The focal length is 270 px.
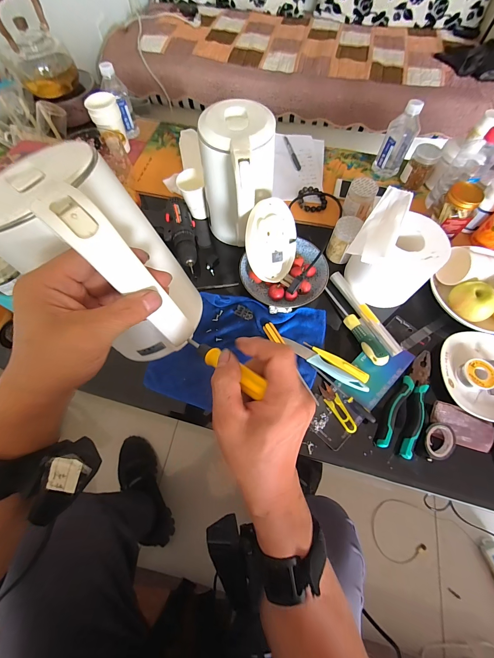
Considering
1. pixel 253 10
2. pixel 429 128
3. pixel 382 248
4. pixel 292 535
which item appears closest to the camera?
pixel 292 535

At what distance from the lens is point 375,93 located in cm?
98.2

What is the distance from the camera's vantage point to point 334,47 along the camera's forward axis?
106.1 centimetres

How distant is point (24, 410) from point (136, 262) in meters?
0.134

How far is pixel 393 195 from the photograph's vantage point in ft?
1.677

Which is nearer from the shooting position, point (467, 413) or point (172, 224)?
point (467, 413)

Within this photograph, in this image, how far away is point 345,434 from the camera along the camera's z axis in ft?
1.480

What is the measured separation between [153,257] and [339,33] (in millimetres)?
1455

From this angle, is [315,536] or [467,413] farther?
[467,413]

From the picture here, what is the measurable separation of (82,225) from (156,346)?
0.187 meters

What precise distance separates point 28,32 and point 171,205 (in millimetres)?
492

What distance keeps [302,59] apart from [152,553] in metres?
1.701

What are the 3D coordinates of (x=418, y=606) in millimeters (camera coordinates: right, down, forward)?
(420, 679, 671)

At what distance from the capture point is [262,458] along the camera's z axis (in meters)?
0.214

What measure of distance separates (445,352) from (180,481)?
0.758m

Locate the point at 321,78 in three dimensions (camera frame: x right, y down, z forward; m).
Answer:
(0.273, -0.915, 1.001)

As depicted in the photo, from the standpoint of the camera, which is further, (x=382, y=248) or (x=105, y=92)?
(x=105, y=92)

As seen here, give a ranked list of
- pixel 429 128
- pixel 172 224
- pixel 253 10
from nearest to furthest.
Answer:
pixel 172 224, pixel 429 128, pixel 253 10

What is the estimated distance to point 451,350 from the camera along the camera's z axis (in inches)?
19.55

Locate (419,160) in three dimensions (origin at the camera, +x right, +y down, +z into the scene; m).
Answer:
(0.393, -0.383, 0.624)

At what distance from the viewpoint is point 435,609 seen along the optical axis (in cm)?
67.2

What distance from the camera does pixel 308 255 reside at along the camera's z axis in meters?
0.585

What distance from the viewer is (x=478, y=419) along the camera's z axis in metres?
0.450
